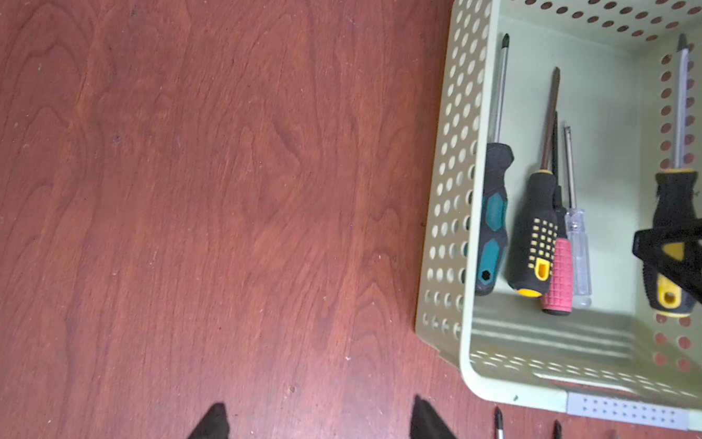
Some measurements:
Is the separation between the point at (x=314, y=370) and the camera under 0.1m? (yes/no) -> No
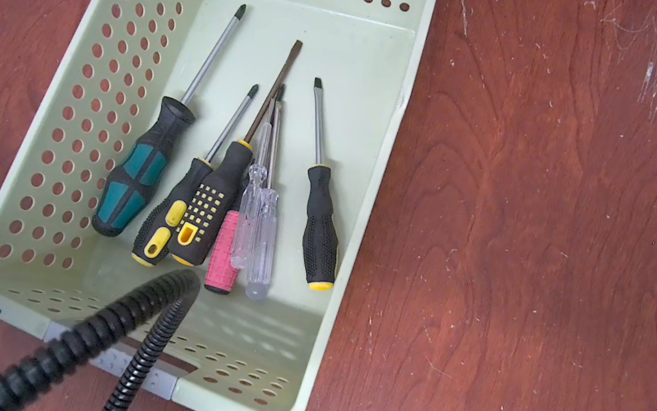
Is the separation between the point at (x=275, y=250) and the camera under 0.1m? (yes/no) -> No
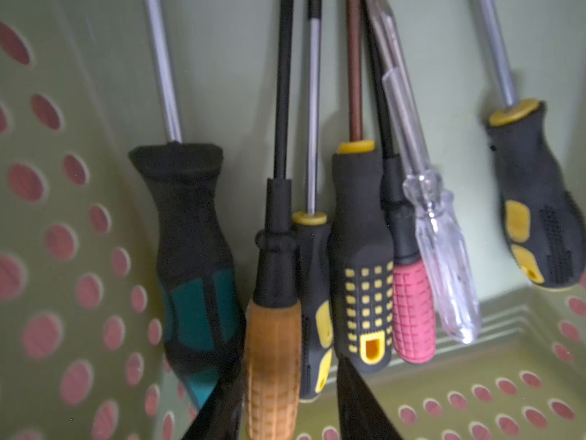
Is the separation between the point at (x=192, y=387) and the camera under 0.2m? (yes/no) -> Yes
